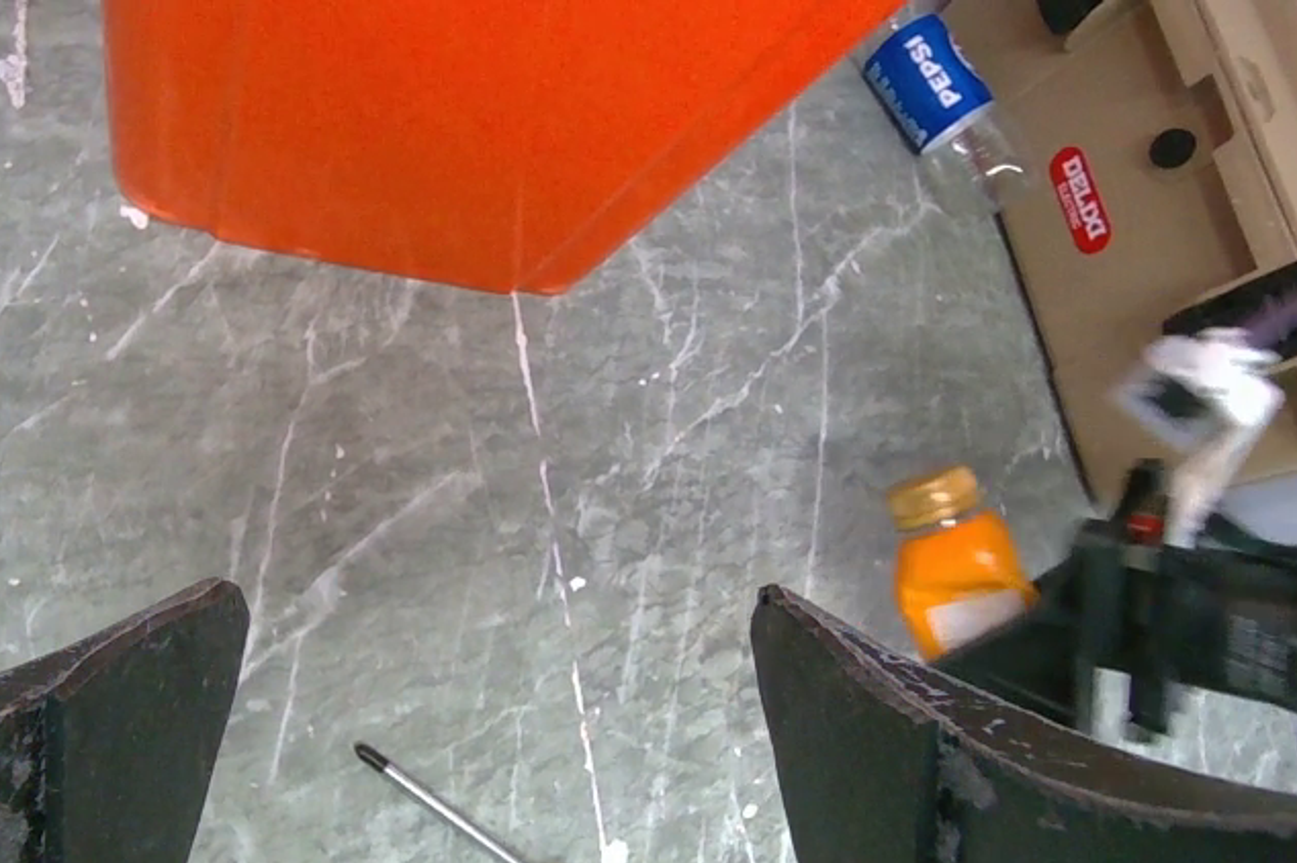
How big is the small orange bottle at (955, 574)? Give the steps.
Actual size ~ 7.4 cm
Endpoints: (911, 481), (983, 633)
Apparent size = sqrt((983 - 911)**2 + (633 - 481)**2) = 168 px
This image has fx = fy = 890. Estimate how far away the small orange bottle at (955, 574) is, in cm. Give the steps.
Depth = focal length * actual size / apparent size = 890 * 7.4 / 168 = 39.2 cm
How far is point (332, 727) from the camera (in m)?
0.361
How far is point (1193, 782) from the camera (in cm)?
7.2
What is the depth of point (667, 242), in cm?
51.7
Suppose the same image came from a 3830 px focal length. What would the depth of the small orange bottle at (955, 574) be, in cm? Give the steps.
Depth = focal length * actual size / apparent size = 3830 * 7.4 / 168 = 168.7 cm
